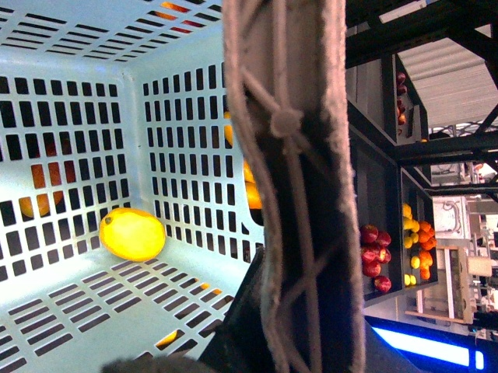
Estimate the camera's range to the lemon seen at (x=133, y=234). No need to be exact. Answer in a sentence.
The lemon seen at (x=133, y=234) appears at a camera distance of 32 centimetres.
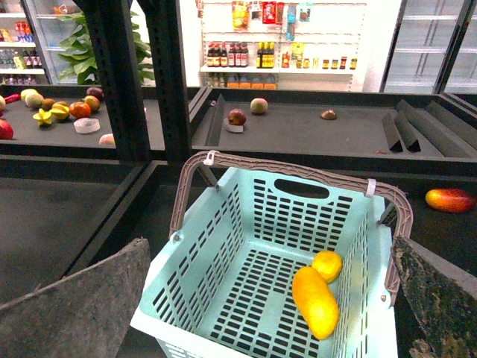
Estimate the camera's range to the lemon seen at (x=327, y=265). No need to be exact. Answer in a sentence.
The lemon seen at (x=327, y=265) appears at a camera distance of 57 centimetres.
